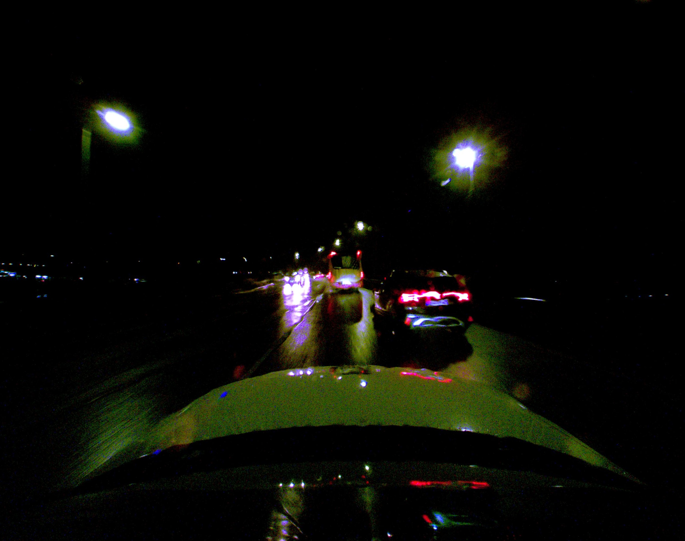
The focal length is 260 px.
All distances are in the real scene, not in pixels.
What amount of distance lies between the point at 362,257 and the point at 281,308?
29.0 ft

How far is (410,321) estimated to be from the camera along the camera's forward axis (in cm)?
517

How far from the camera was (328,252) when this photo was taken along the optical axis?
18676 millimetres

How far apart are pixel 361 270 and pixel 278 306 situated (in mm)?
8307

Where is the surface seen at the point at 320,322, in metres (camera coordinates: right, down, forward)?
(-0.85, 1.65, 8.07)

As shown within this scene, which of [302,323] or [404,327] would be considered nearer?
[404,327]

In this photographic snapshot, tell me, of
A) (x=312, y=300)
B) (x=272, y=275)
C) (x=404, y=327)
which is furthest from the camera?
(x=272, y=275)

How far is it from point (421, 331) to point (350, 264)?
1368 cm

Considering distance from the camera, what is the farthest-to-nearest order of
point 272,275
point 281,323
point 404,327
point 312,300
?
point 272,275 > point 312,300 > point 281,323 > point 404,327

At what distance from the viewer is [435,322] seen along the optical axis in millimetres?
5062

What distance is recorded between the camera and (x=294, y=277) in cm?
3522

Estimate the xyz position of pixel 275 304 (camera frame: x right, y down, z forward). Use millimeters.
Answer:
(-3562, 1725, 12745)

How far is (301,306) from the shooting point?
1167 cm

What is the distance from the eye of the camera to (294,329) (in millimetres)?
6926

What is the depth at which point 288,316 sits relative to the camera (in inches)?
355

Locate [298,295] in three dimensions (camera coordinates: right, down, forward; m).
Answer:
(-3.25, 1.76, 17.12)

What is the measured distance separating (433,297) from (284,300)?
1089 cm

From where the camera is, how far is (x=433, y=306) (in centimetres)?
520

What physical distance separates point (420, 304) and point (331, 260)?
13763 millimetres

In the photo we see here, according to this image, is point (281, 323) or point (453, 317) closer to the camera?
point (453, 317)

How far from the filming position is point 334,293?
61.1 ft

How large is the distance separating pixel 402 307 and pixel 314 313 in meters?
5.28

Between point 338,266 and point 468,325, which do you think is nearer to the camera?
point 468,325
